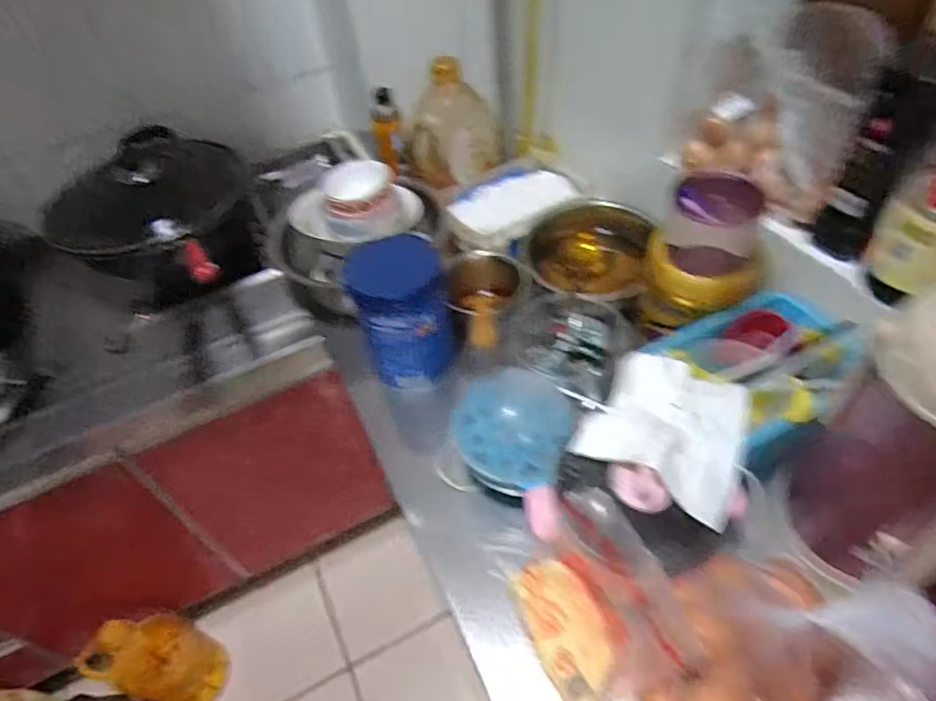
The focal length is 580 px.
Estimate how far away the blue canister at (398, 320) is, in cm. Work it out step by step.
Opposite edges: (382, 238), (422, 386)
Physical size: about 21.5 cm
Apparent size = sqrt((422 - 382)^2 + (386 - 238)^2) = 153 px
Distance from the camera = focal length * physical size / apparent size = 580 * 21.5 / 153 = 81.5 cm
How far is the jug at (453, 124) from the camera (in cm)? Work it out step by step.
Opposite edges: (447, 55), (447, 192)
Physical size: about 23.5 cm
Apparent size = 192 - 55 = 137 px
Distance from the camera = focal length * physical size / apparent size = 580 * 23.5 / 137 = 99.5 cm
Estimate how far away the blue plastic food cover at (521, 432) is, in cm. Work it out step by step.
Opposite edges: (514, 367), (514, 498)
Physical size: about 16.0 cm
Apparent size = 498 - 367 = 131 px
Distance from the camera = focal length * physical size / apparent size = 580 * 16.0 / 131 = 70.8 cm
